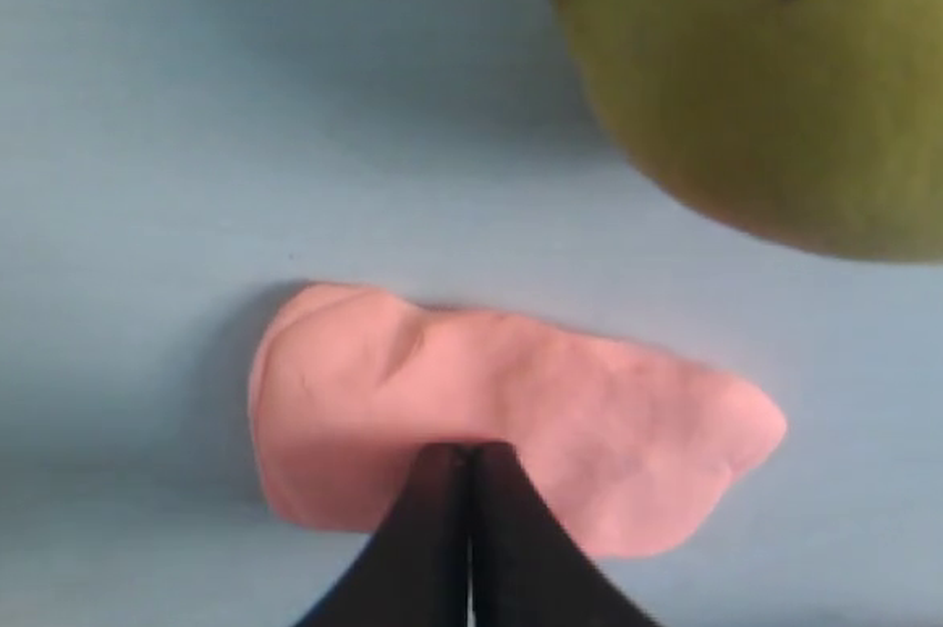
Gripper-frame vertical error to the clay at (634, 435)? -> up: 0.01 m
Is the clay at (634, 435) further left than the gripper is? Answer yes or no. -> no
